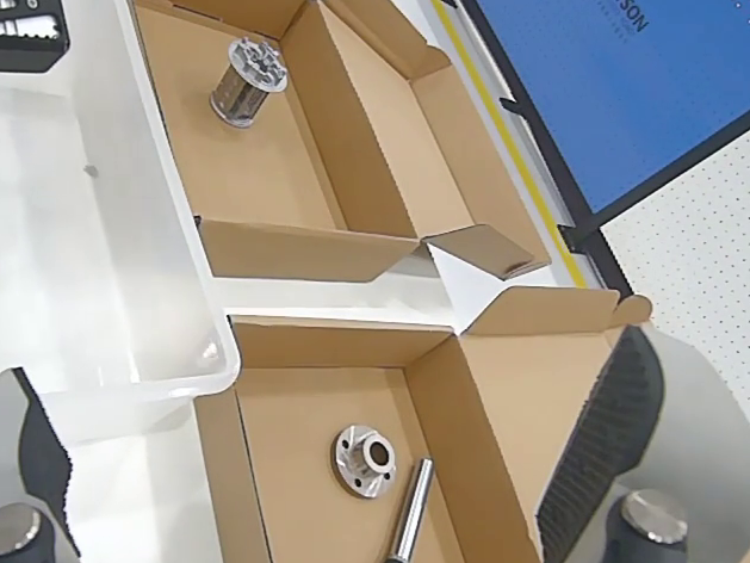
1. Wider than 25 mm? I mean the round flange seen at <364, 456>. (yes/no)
yes
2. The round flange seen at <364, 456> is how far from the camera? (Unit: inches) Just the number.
16.2
